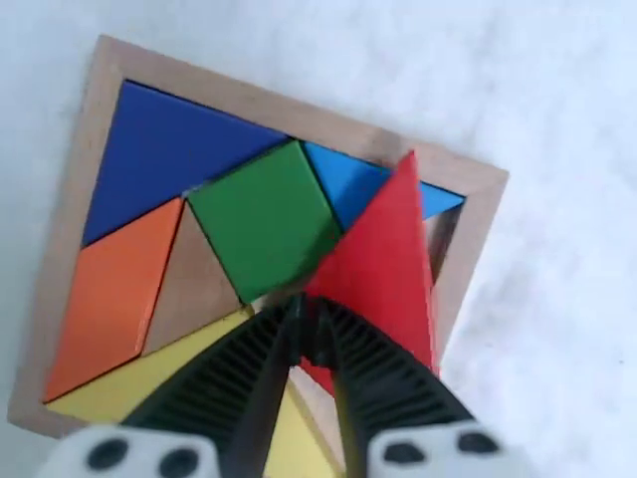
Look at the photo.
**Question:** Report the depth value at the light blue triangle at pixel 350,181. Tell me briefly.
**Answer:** 121 mm, roughly.

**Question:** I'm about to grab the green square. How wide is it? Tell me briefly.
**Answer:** About 34 mm across.

